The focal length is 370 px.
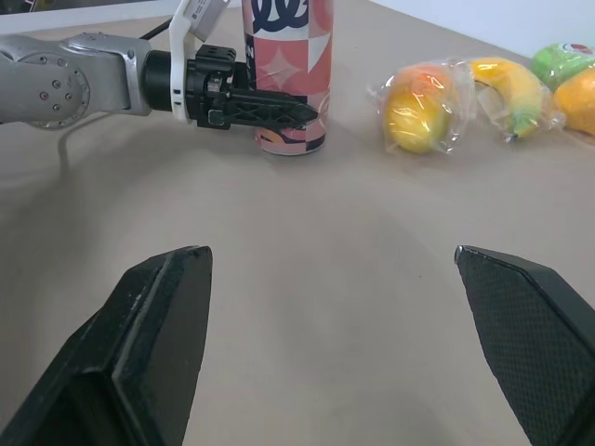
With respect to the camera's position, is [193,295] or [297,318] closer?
[193,295]

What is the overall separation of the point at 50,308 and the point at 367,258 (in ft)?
0.653

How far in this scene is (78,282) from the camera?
0.232 meters

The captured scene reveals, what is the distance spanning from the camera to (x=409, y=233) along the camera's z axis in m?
0.261

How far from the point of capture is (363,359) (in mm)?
191

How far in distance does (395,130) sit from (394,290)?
0.149 metres

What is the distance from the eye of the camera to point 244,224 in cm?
26.9

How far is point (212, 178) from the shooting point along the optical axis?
30.7 cm

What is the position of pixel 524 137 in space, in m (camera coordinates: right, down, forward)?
(0.224, -0.086, 0.357)

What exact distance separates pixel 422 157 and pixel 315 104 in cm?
10.9

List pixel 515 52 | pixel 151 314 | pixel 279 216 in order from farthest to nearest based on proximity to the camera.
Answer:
pixel 515 52 → pixel 279 216 → pixel 151 314

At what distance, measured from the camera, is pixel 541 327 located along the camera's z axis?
0.067 m

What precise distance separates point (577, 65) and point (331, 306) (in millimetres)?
383

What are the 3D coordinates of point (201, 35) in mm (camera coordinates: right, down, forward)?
(-76, -148, 282)

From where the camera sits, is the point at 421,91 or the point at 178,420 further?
the point at 421,91

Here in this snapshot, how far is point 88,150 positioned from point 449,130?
1.064 feet

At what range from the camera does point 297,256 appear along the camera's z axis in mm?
245

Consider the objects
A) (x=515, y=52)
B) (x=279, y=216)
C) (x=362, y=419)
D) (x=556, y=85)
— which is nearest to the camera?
(x=362, y=419)

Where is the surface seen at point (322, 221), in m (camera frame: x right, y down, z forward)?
(0.017, -0.002, 0.270)

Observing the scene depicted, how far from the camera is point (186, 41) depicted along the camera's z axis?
276 millimetres

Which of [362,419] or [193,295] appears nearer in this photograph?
[193,295]

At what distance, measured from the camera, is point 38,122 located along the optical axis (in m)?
0.276

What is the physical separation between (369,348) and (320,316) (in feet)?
0.109
